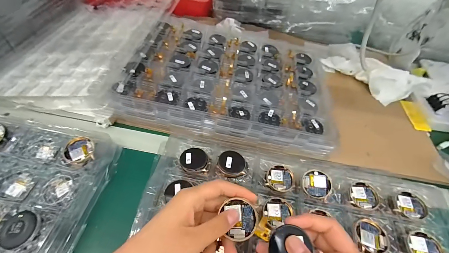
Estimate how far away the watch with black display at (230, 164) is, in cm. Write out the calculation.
Endpoints: (217, 164), (246, 164)
True span: about 4.6 cm
Span in pixels = 246 - 217 = 29 px
Focal length: about 200 px
Depth = focal length * true span / span in pixels = 200 * 4.6 / 29 = 31.7 cm
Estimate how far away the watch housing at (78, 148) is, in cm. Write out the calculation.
Endpoints: (64, 150), (94, 150)
True span: about 4.7 cm
Span in pixels = 94 - 64 = 30 px
Depth = focal length * true span / span in pixels = 200 * 4.7 / 30 = 31.3 cm
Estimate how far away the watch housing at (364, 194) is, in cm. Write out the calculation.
Endpoints: (350, 195), (377, 195)
True span: about 4.3 cm
Span in pixels = 377 - 350 = 27 px
Depth = focal length * true span / span in pixels = 200 * 4.3 / 27 = 31.9 cm
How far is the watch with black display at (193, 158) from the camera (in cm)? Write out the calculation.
Endpoints: (179, 159), (208, 159)
True span: about 4.7 cm
Span in pixels = 208 - 179 = 29 px
Depth = focal length * true span / span in pixels = 200 * 4.7 / 29 = 32.4 cm
